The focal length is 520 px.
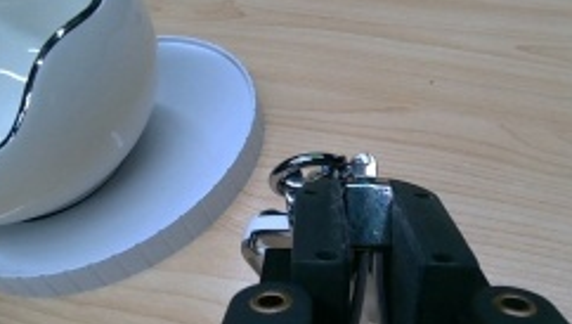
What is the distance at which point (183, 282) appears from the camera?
20.7cm

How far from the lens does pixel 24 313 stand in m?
0.213

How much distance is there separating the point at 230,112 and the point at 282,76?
48 millimetres

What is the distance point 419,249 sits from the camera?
0.260 ft

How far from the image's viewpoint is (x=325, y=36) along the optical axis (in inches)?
12.15

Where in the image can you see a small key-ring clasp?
(313, 171)

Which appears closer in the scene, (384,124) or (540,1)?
(384,124)

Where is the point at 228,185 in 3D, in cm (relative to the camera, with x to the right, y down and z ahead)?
(-2.5, 1.1, 22.7)

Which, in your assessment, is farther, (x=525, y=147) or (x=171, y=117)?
(x=171, y=117)

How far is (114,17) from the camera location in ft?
0.633

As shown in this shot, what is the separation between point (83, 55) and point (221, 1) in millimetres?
198

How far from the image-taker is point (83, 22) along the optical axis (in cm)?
18.1

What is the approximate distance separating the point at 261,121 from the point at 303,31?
0.280 ft

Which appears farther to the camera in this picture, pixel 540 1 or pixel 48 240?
pixel 540 1

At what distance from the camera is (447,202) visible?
0.680 feet

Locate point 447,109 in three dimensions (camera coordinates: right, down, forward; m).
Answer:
(0.078, -0.025, 0.246)

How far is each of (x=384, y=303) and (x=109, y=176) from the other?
162 millimetres

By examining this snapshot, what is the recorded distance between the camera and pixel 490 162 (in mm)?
218
